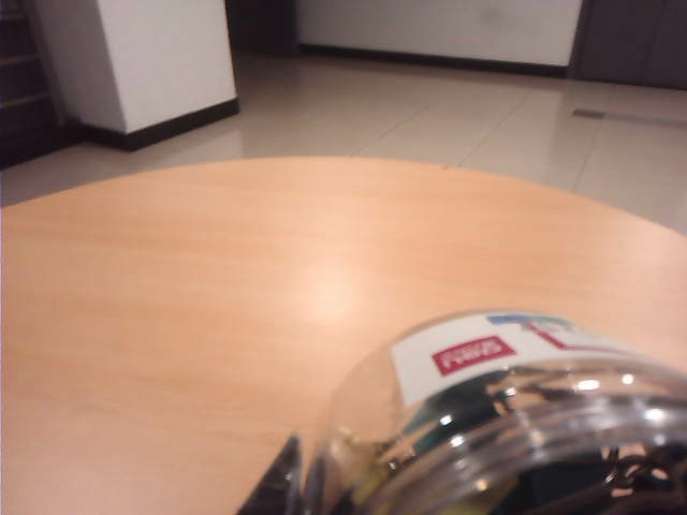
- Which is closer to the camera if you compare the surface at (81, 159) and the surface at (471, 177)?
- The surface at (471, 177).
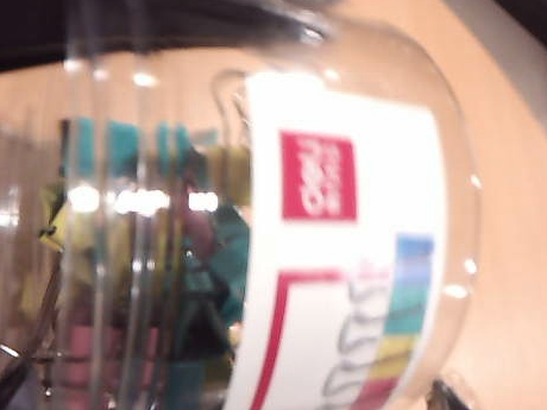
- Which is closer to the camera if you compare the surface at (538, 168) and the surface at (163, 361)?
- The surface at (163, 361).
